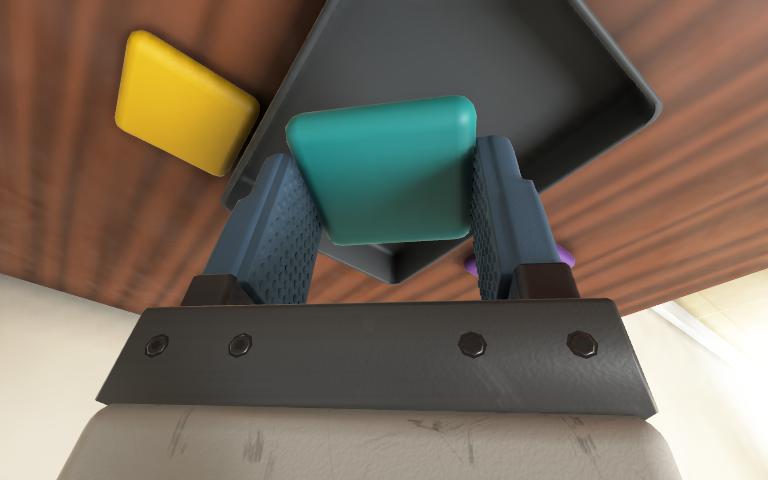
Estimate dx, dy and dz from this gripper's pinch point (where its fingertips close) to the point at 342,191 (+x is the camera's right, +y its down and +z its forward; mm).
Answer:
(-16, 2, -6)

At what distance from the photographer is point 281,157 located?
0.387ft

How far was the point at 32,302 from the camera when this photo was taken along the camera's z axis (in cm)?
33.9

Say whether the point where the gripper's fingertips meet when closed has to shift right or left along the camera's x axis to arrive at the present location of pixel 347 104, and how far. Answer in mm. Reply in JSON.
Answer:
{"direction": "left", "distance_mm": 20}

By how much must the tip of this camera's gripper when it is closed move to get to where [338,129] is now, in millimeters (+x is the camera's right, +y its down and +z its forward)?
(-15, -14, -24)

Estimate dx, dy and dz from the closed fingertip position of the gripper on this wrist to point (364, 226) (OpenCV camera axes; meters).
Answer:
(-0.009, 0.014, 0.007)

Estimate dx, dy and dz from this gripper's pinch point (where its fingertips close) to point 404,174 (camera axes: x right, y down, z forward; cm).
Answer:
(0.5, -0.2, -1.4)

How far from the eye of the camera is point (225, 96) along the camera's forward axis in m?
0.17

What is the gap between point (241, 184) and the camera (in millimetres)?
216

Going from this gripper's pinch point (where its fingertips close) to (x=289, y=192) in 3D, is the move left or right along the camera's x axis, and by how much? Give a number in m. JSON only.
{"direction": "left", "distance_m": 0.032}

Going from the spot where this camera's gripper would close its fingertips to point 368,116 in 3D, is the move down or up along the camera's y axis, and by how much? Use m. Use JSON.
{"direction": "up", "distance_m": 0.017}

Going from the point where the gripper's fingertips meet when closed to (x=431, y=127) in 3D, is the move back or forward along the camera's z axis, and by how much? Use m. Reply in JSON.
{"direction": "back", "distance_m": 0.027}

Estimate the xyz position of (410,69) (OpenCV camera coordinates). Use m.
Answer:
(0.012, -0.078, 0.163)

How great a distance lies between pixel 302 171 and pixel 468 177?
55 mm

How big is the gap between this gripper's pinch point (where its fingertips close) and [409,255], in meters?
0.13

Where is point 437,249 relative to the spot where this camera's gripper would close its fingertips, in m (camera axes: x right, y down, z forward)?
(0.033, 0.025, 0.101)

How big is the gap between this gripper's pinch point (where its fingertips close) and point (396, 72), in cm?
6.8

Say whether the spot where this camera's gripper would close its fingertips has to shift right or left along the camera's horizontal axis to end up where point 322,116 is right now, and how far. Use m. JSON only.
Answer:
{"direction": "left", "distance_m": 0.020}

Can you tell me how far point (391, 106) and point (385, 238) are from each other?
0.177 ft

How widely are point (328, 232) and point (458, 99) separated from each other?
0.231 feet
